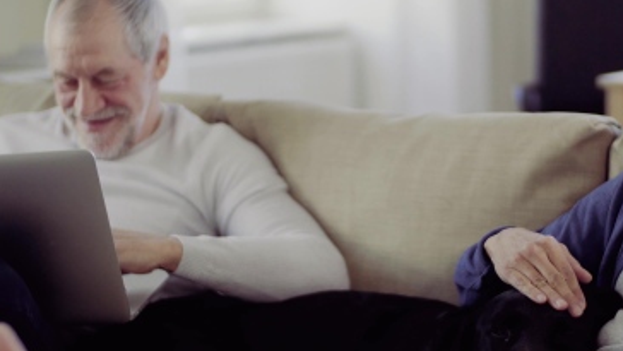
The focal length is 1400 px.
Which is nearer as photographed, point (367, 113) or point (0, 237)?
point (0, 237)

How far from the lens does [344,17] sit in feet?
15.3

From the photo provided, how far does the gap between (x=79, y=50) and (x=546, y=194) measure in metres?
0.79

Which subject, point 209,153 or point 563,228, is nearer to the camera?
point 563,228

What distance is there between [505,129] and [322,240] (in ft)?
1.09

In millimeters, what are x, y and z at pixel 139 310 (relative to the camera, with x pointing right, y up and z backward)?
(-254, -200, -2090)

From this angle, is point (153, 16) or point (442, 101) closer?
point (153, 16)

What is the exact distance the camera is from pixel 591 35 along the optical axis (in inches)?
147

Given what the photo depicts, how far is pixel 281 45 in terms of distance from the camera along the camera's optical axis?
4494mm

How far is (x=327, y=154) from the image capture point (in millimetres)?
2314

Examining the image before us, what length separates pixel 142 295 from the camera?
2.13 meters

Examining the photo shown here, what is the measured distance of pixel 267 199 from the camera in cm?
226

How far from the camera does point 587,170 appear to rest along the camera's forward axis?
2.08 meters

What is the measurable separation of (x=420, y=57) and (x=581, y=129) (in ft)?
8.24

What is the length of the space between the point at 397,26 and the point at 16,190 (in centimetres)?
296

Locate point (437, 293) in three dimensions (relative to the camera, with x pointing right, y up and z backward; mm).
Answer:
(193, -181, -2146)

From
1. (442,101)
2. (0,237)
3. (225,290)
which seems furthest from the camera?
(442,101)

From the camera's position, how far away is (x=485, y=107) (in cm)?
470

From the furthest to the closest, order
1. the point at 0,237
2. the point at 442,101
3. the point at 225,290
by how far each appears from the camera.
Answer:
1. the point at 442,101
2. the point at 225,290
3. the point at 0,237

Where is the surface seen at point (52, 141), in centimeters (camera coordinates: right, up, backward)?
(-44, 6, -240)

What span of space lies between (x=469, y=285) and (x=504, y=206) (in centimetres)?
24

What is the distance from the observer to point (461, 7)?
4.51 m

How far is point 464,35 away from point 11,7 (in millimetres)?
1496
